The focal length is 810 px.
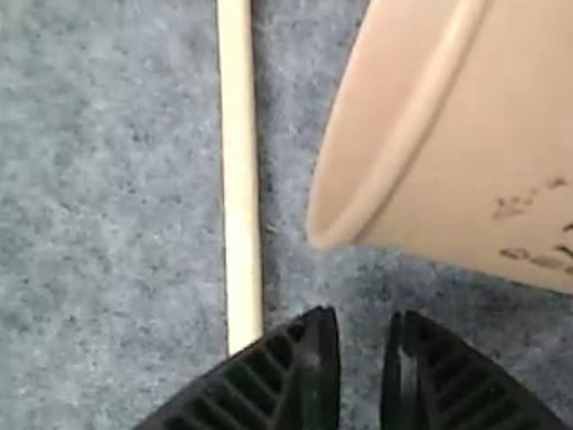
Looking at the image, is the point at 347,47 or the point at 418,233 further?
the point at 347,47

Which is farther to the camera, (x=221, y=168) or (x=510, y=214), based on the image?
(x=221, y=168)

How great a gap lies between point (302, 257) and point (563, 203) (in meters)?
0.062

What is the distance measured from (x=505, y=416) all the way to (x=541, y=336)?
4.3 centimetres

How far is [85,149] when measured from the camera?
0.146m

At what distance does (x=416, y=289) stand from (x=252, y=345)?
0.037 meters

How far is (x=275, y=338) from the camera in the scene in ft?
0.394

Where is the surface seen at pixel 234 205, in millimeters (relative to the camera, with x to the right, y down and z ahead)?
(-9, -2, 140)

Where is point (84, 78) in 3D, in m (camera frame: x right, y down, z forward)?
(-0.034, -0.023, 0.147)

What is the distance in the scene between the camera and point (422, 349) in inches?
4.55

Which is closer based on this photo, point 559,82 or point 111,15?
point 559,82

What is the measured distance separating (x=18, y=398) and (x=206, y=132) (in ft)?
0.174

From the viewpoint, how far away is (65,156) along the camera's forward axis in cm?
14.5

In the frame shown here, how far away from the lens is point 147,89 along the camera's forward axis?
0.482ft

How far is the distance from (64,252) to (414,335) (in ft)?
0.203

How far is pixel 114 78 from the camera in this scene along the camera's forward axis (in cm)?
14.7

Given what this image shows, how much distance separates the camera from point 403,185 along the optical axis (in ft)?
0.295

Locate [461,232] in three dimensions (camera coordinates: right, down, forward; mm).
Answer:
(21, 2, 95)

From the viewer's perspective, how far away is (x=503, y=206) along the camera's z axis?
0.091 metres

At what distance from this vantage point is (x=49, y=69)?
0.147m

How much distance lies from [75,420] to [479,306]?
0.070m
